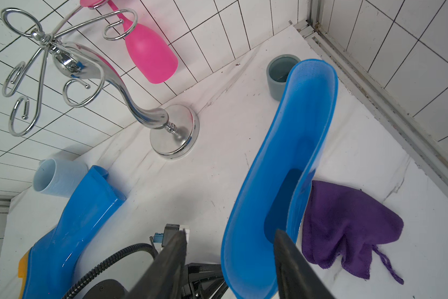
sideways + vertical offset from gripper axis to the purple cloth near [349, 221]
right by 0.181m and down by 0.155m
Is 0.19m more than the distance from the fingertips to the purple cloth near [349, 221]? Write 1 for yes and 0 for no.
0
